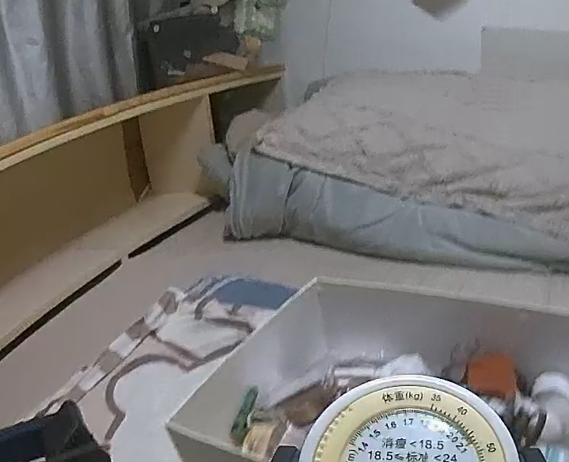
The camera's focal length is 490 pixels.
1. Who is nearer to the camera, pixel (146, 160) or the box seen at (200, 447)?
The box seen at (200, 447).
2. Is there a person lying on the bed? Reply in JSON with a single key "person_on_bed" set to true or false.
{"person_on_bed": false}
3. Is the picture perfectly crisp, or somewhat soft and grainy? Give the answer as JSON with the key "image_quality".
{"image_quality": "somewhat soft and grainy"}
4. Along the viewing direction, how far away is pixel (353, 432) (m)?
Roughly 0.104 metres.
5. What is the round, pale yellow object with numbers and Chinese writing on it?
It is a round dial or disc marked with numbers and Chinese text about body weight.
